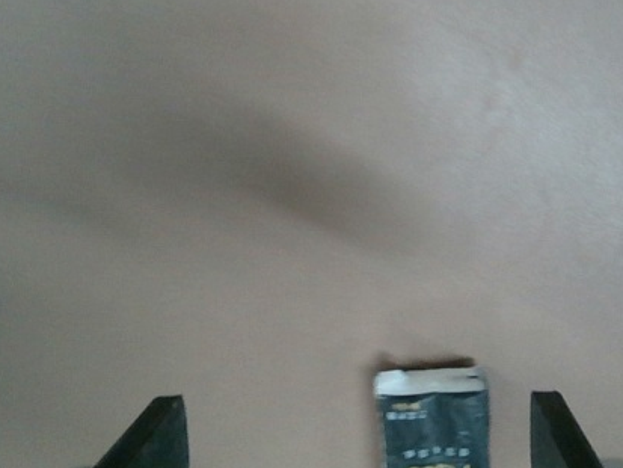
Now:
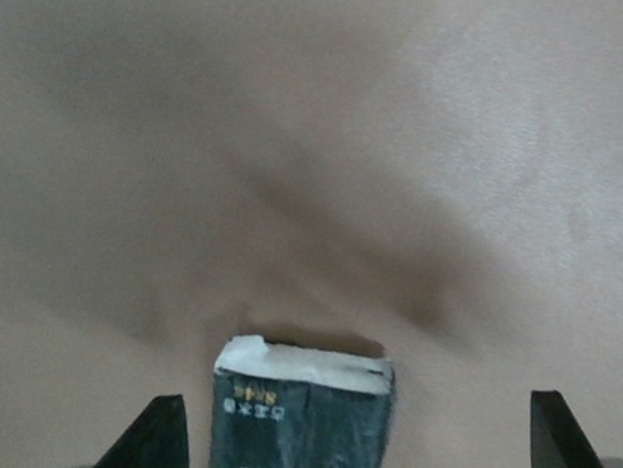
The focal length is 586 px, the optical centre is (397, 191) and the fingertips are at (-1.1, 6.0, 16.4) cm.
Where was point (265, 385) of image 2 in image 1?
[410, 399]
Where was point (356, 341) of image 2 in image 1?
[456, 359]
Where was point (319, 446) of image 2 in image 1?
[450, 428]
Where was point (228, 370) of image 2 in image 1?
[385, 395]
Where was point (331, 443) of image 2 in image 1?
[457, 425]
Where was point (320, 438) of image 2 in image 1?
[450, 424]
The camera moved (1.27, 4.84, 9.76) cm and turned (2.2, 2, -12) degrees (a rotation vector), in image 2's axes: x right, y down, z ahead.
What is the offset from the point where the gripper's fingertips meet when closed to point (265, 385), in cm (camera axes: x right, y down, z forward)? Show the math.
Same point in image 1: (410, 399)
Lens distortion: small
Corrected for the turn = (410, 399) rotated by (-2.2, -2, 12) degrees = (343, 421)
Shift in x = 343 − 265 = 78 px
Pixels from centre = 343 − 397 = -54 px
Depth = (focal length × move right − pixels from centre × move ahead) ÷ shift = (586 × 1.27 − (-54) × 9.76) ÷ 78 = (744.22 − (-527.04)) ÷ 78 = 1271.26 ÷ 78 = 16.3 cm
Right of the camera = (x − centre x) × depth ÷ focal length = (265 − 397) × 16.3 ÷ 586 = -3.7 cm
Down from the camera = (y − centre y) × depth ÷ focal length = (385 − 191) × 16.3 ÷ 586 = 5.4 cm
Offset = (right, down, depth) − fingertips = (-3.7, 5.4, 16.3) − (-1.1, 6.0, 16.4) = (-2.6, -0.6, -0.1) cm
Is that point where the fingertips would close? maybe
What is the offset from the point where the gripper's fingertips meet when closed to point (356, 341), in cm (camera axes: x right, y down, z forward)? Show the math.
Same point in image 1: (456, 359)
Lens distortion: small
Corrected for the turn = (456, 359) rotated by (-2.2, -2, 12) degrees = (397, 390)
Shift in y = 390 − 341 = 49 px
Pixels from centre = 390 − 191 = 199 px
Depth = (focal length × move down − pixels from centre × move ahead) ÷ shift = (586 × 4.84 − 199 × 9.76) ÷ 49 = (2836.24 − 1942.24) ÷ 49 = 894 ÷ 49 = 18.2 cm
Right of the camera = (x − centre x) × depth ÷ focal length = (356 − 397) × 18.2 ÷ 586 = -1.3 cm
Down from the camera = (y − centre y) × depth ÷ focal length = (341 − 191) × 18.2 ÷ 586 = 4.7 cm
Offset = (right, down, depth) − fingertips = (-1.3, 4.7, 18.2) − (-1.1, 6.0, 16.4) = (-0.2, -1.3, 1.8) cm
Is that point where the fingertips would close? no
